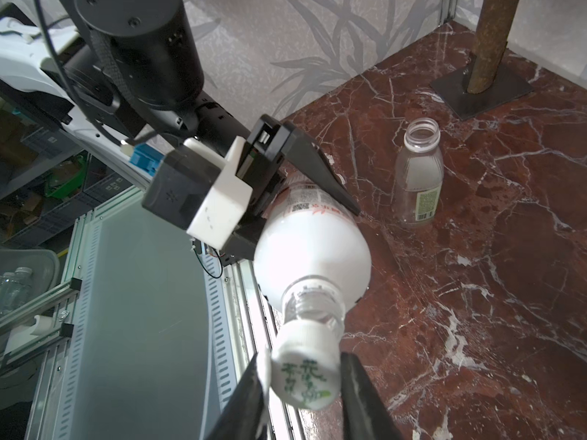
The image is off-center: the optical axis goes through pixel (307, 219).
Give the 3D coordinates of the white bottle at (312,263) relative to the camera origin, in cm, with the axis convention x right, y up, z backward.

(0.5, -2.1, -13.6)

